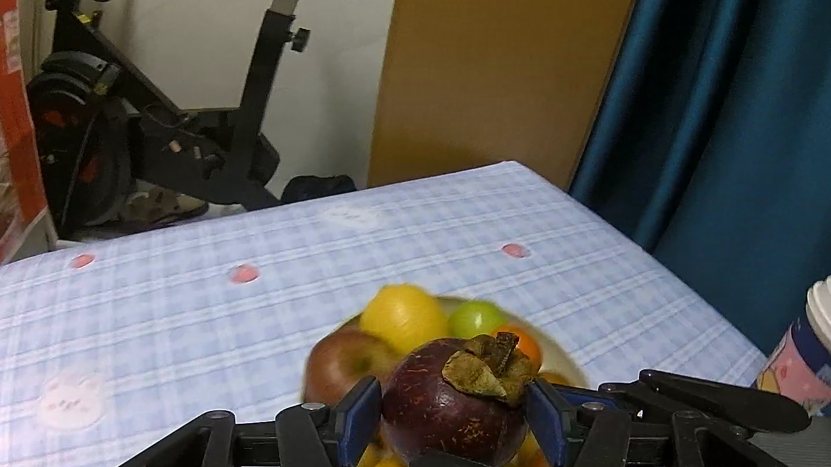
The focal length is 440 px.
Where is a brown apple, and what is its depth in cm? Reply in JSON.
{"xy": [347, 356], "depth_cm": 23.2}
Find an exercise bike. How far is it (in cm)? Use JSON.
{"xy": [107, 126], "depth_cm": 76.0}
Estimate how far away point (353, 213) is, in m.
0.452
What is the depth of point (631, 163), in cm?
63.4
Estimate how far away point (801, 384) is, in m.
0.266
